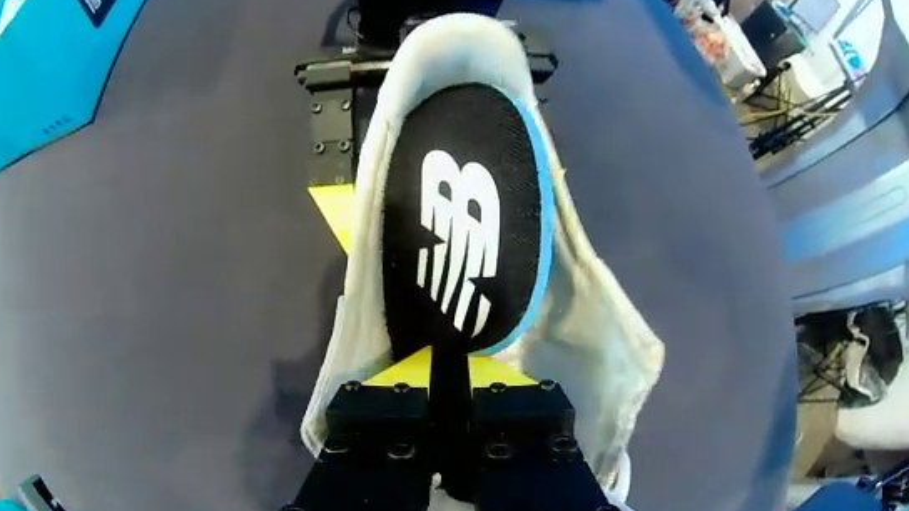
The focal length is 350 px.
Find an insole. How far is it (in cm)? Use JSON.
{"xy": [467, 189], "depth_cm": 10.4}
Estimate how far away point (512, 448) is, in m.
0.066
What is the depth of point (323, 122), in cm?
15.3
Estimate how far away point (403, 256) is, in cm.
12.1
